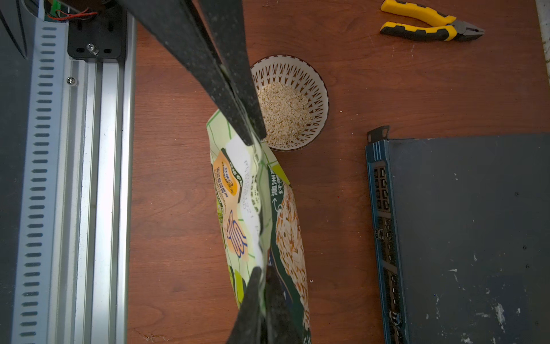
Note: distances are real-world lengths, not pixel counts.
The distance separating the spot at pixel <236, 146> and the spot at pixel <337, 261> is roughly 25.4 centimetres.
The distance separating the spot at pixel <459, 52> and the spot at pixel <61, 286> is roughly 69.4 centimetres.
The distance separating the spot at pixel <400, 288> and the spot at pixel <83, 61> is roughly 51.7 centimetres.
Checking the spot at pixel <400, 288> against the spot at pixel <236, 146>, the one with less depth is the spot at pixel <236, 146>.
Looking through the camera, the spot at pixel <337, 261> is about 28.4 centimetres away.
